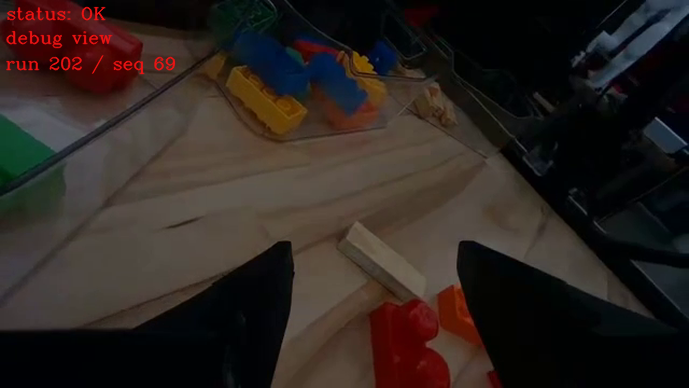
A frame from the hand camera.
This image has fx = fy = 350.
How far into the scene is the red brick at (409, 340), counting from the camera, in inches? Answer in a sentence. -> Its depth is about 8.9 inches.
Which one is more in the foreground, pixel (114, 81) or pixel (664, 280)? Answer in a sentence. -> Pixel (114, 81) is nearer.
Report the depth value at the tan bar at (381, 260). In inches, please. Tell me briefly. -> Close to 11.0 inches.
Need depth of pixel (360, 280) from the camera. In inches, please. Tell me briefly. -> Approximately 10.7 inches.
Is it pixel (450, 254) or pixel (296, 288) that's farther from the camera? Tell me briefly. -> Probably pixel (450, 254).
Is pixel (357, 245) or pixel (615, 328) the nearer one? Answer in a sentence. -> Pixel (615, 328) is closest.
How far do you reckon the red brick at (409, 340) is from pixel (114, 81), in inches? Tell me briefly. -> About 10.6 inches apart.
